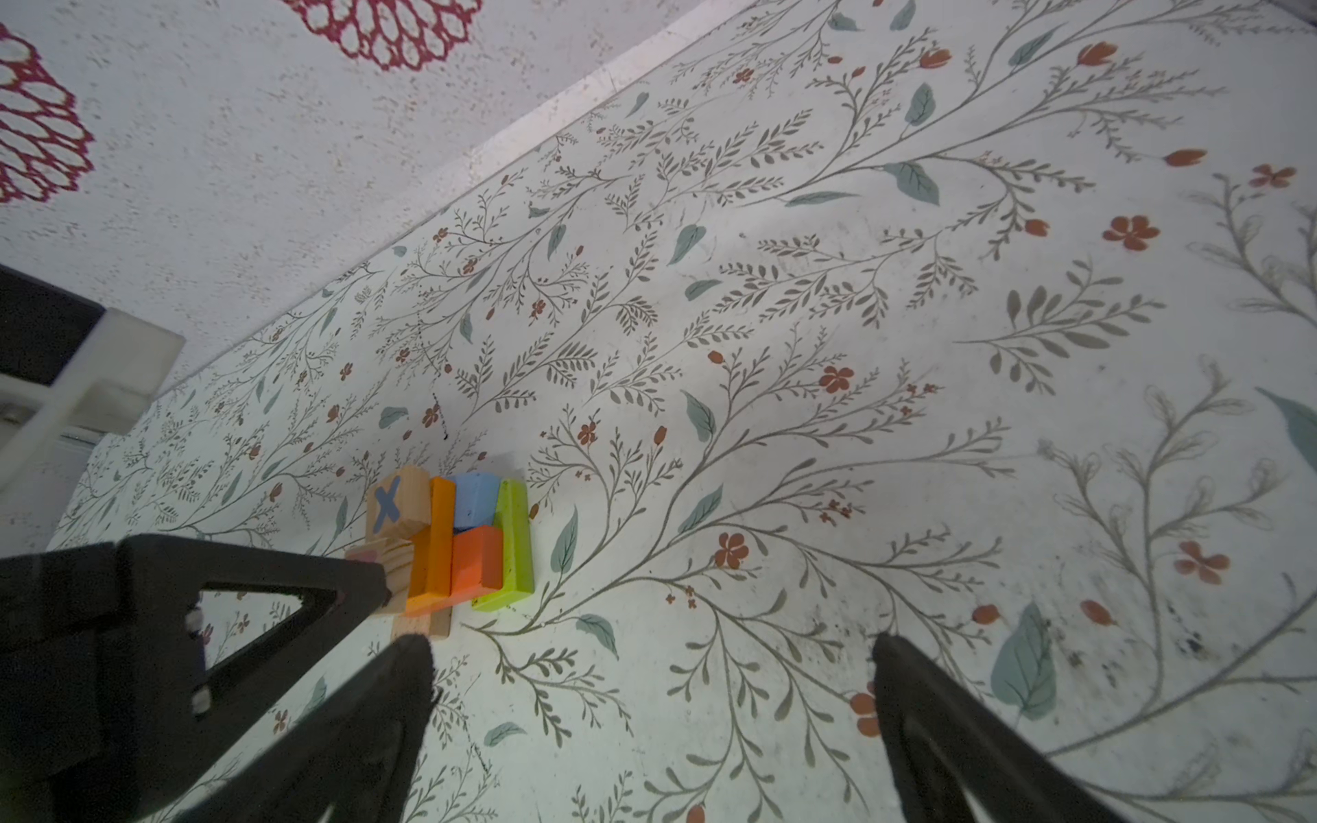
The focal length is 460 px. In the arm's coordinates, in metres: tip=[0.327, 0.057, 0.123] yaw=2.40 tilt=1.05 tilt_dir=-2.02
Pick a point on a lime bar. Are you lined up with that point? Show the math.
Lime bar: pixel (509, 516)
Spot straight below the gripper: (777, 670)
Gap right in the image ≈ -0.131 m
Gap up in the image ≈ 0.071 m
Image right, in the arm's axes = (cos(yaw), sin(yaw)) = (cos(2.40), sin(2.40)) = (-0.737, 0.675)
Image up, in the arm's axes = (-sin(yaw), cos(yaw)) = (-0.675, -0.737)
Move = gap right * image right + gap up * image up = -0.131 * (-0.737, 0.675) + 0.071 * (-0.675, -0.737) = (0.049, -0.141) m
New position = tip + move = (0.327, 0.057) + (0.049, -0.141) = (0.376, -0.084) m
Distance to move = sqrt(0.049^2 + (-0.141)^2) = 0.149 m
Lined up (within 0.02 m)? 0.149 >= 0.02, so no
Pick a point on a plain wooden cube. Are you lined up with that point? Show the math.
Plain wooden cube: pixel (400, 495)
Spot straight below the gripper: (777, 670)
Gap right in the image ≈ -0.162 m
Gap up in the image ≈ 0.073 m
Image right, in the arm's axes = (cos(yaw), sin(yaw)) = (cos(2.40), sin(2.40)) = (-0.737, 0.675)
Image up, in the arm's axes = (-sin(yaw), cos(yaw)) = (-0.675, -0.737)
Move = gap right * image right + gap up * image up = -0.162 * (-0.737, 0.675) + 0.073 * (-0.675, -0.737) = (0.070, -0.163) m
New position = tip + move = (0.327, 0.057) + (0.070, -0.163) = (0.397, -0.106) m
Distance to move = sqrt(0.070^2 + (-0.163)^2) = 0.177 m
Lined up (within 0.02 m)? 0.177 >= 0.02, so no
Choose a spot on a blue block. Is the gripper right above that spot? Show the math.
Blue block: pixel (477, 487)
Spot straight below the gripper: (777, 670)
Gap right in the image ≈ -0.143 m
Gap up in the image ≈ 0.083 m
Image right, in the arm's axes = (cos(yaw), sin(yaw)) = (cos(2.40), sin(2.40)) = (-0.737, 0.675)
Image up, in the arm's axes = (-sin(yaw), cos(yaw)) = (-0.675, -0.737)
Move = gap right * image right + gap up * image up = -0.143 * (-0.737, 0.675) + 0.083 * (-0.675, -0.737) = (0.049, -0.158) m
New position = tip + move = (0.327, 0.057) + (0.049, -0.158) = (0.376, -0.101) m
Distance to move = sqrt(0.049^2 + (-0.158)^2) = 0.165 m
Lined up (within 0.02 m)? 0.165 >= 0.02, so no
